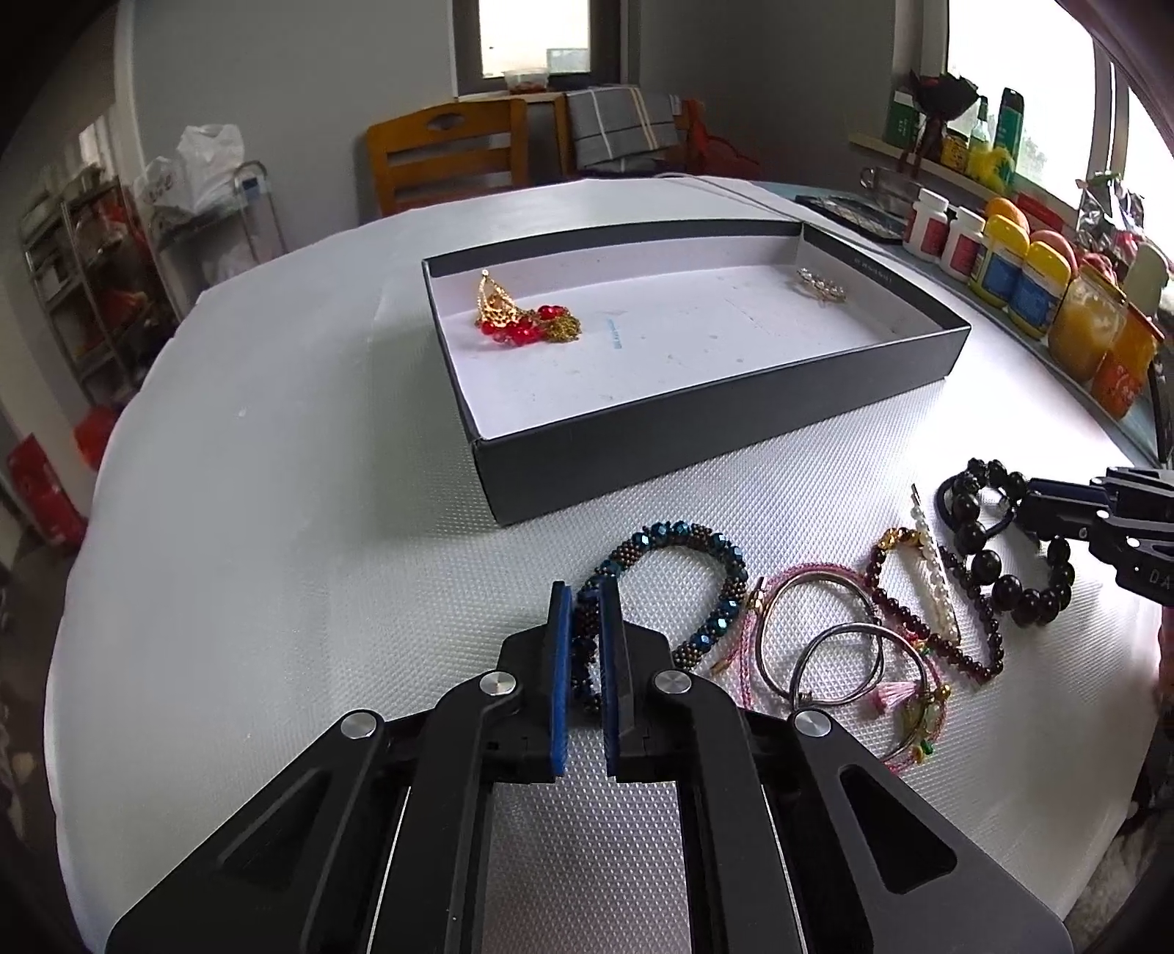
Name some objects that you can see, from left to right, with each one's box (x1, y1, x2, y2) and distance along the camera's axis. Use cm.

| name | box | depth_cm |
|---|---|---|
| wooden chair | [366, 98, 530, 216] | 86.6 |
| black shallow box | [423, 219, 969, 525] | 22.6 |
| red and gold jewelry | [475, 270, 581, 346] | 22.8 |
| pink string bracelet | [711, 563, 950, 773] | 10.5 |
| silver bangle | [748, 569, 885, 708] | 12.9 |
| silver hair clip | [798, 267, 847, 302] | 26.5 |
| white pearl hair clip | [911, 485, 961, 645] | 11.4 |

